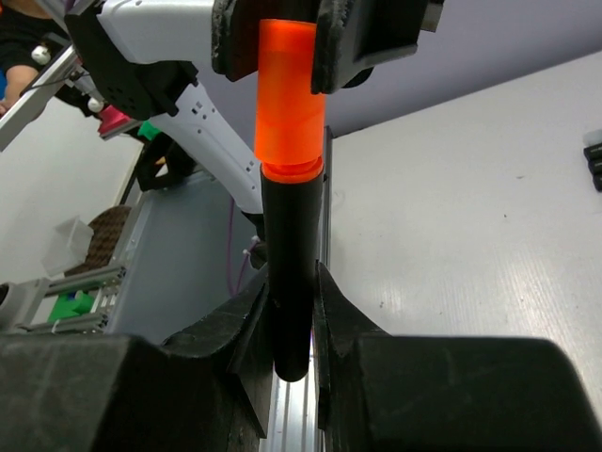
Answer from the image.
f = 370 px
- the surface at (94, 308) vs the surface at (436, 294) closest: the surface at (436, 294)
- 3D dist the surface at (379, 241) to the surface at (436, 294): 13 centimetres
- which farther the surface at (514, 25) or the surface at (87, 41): the surface at (514, 25)
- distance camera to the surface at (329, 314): 9 centimetres
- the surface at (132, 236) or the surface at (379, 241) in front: the surface at (379, 241)
